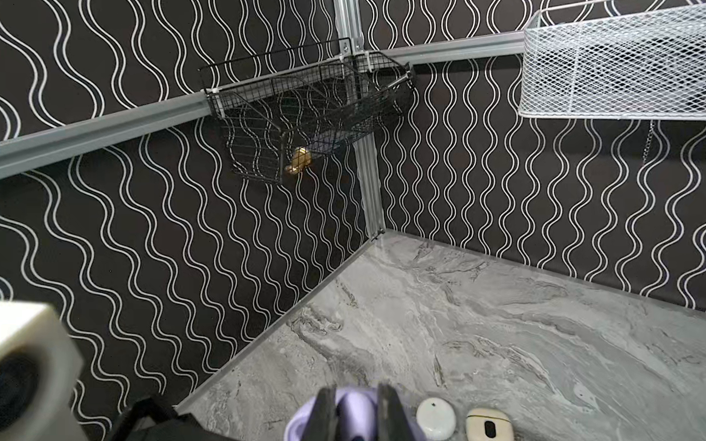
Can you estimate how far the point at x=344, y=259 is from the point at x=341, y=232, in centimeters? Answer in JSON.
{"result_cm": 7.3}
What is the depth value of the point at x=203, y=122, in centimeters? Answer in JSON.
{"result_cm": 51.3}
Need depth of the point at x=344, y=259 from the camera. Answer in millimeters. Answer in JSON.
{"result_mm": 858}
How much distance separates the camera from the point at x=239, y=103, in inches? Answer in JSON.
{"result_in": 20.5}
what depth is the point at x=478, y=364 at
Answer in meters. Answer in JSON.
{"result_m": 0.495}
